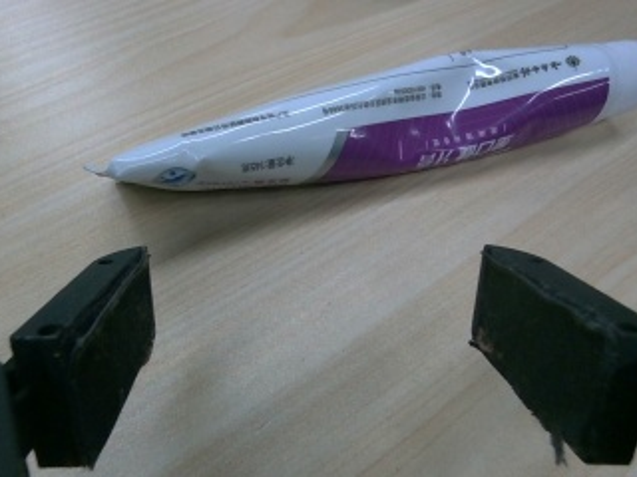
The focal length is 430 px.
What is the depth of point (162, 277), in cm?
13.7
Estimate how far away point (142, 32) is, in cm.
20.5
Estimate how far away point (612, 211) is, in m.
0.15
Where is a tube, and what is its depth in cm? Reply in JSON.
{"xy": [466, 104], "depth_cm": 14.8}
